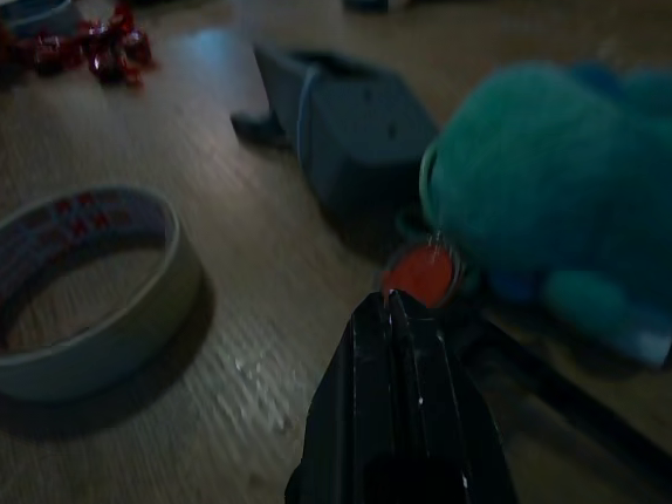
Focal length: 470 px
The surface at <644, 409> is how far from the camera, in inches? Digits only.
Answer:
4.7
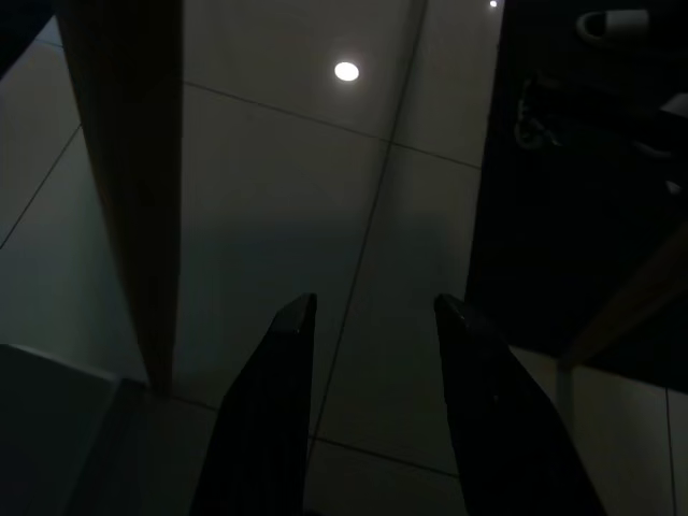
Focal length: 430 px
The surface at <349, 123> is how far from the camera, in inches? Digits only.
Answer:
37.3
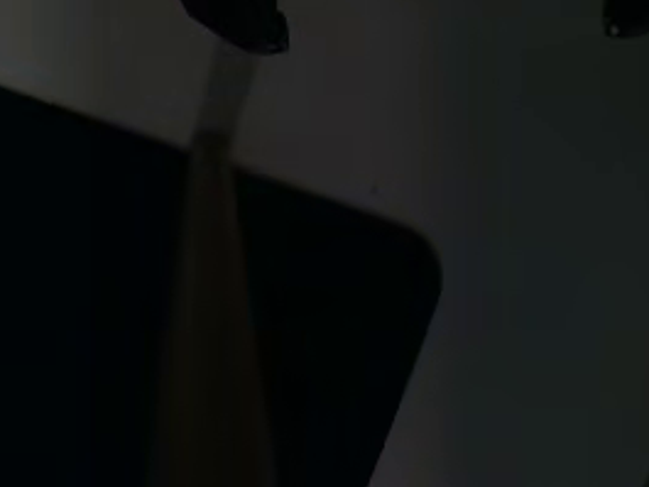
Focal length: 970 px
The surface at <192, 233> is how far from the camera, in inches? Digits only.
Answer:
21.7
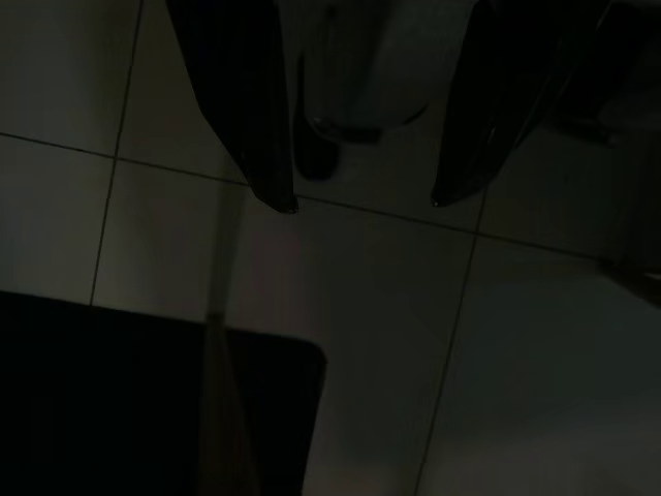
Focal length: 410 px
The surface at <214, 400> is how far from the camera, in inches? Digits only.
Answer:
17.2
